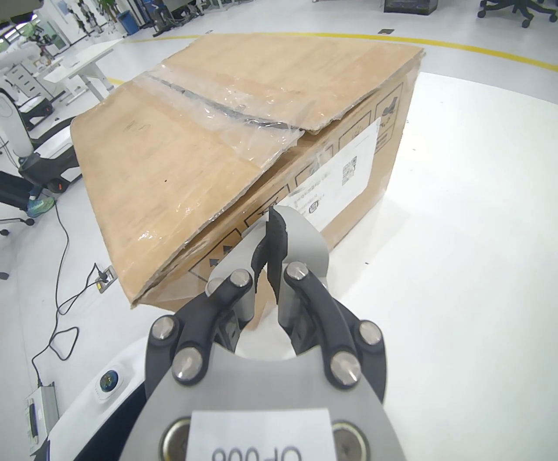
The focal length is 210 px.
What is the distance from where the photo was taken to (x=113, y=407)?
44.5 centimetres

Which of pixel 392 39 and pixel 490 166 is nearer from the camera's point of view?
pixel 490 166

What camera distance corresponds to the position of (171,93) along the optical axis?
17.3 centimetres

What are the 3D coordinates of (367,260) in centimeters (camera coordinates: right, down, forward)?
(11.1, 4.4, 23.5)

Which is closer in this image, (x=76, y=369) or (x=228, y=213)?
(x=228, y=213)

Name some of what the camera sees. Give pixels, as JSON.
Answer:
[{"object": "slick tape", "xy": [226, 102]}]

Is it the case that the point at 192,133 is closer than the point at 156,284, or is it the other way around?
the point at 156,284

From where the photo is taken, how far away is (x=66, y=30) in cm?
425.7

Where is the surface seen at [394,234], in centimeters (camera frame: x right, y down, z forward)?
(14.6, 1.4, 24.1)

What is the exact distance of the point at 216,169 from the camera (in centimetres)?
11.2

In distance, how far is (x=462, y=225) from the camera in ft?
0.73

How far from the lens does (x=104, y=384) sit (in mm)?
464

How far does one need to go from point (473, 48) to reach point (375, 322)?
2.31 m

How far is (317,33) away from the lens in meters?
2.09

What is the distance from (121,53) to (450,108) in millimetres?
5577

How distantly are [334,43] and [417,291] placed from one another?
0.779ft

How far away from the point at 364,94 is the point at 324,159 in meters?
0.04

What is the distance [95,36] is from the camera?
4.81 metres
